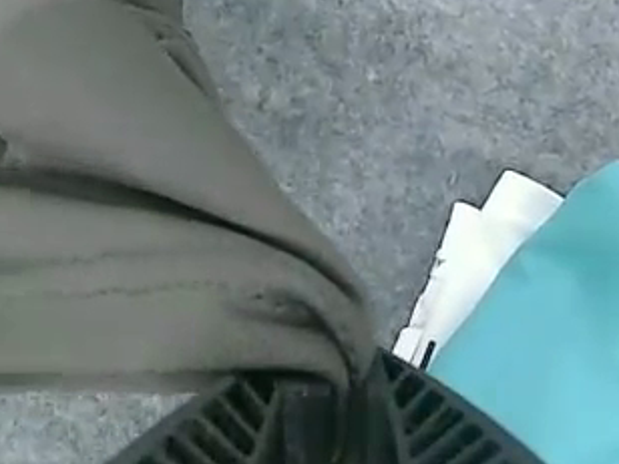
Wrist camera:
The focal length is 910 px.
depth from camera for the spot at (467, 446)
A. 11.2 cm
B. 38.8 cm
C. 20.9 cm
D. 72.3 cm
A
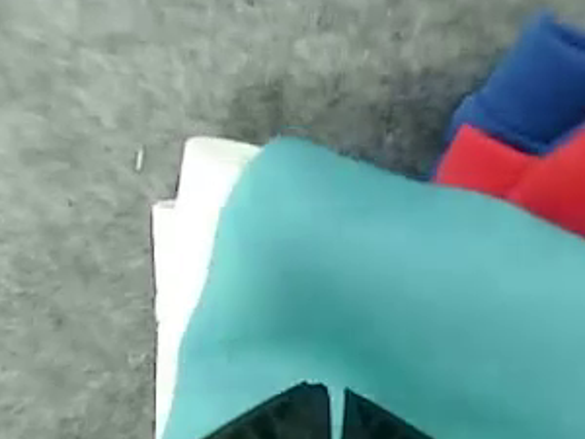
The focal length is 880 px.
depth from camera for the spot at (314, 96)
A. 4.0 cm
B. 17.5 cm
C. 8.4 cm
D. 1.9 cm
B
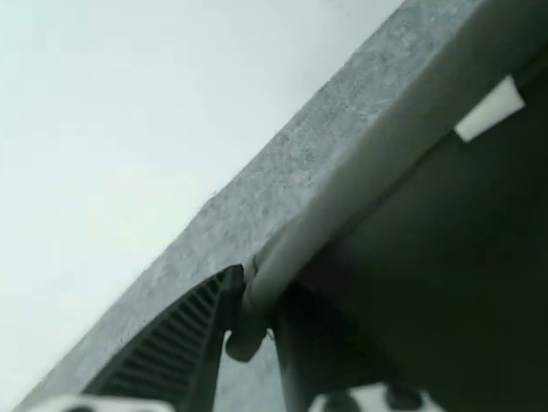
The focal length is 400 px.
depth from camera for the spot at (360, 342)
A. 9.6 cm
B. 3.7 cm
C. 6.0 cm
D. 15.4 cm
A
